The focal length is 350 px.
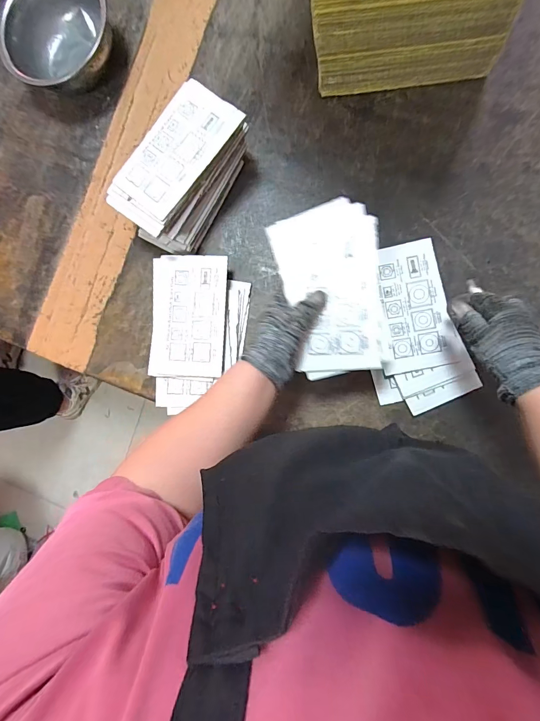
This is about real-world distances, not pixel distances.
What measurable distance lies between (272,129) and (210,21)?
20.4cm

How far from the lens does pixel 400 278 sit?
0.46m

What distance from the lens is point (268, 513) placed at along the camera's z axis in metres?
0.19

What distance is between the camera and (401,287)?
46.0 centimetres

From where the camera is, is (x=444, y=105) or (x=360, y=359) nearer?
(x=360, y=359)

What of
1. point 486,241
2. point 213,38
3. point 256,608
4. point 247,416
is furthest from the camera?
point 213,38

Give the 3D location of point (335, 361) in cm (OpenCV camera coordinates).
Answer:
(7.5, 0.1, 39.8)

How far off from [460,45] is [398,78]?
0.07 m

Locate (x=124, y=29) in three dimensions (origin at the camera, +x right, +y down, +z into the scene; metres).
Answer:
(-0.231, -0.524, 0.557)

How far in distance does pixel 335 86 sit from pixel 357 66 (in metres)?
0.04

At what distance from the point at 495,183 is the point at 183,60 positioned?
1.617 ft

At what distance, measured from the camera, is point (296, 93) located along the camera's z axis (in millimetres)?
510

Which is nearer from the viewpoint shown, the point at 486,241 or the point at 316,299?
the point at 316,299

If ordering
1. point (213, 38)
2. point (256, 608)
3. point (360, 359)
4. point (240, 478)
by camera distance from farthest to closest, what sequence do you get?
point (213, 38) > point (360, 359) > point (240, 478) > point (256, 608)

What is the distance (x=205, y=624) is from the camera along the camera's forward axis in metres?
0.14

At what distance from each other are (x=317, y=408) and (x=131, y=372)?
28.6cm

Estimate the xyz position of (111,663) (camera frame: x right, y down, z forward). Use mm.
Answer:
(-62, 118, 137)

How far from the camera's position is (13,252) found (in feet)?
1.88

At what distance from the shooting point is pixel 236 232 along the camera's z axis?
0.51 m

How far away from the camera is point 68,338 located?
547 mm

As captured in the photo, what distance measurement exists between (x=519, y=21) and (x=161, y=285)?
611mm

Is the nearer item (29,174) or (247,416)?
(247,416)

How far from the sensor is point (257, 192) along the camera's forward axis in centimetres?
51.2
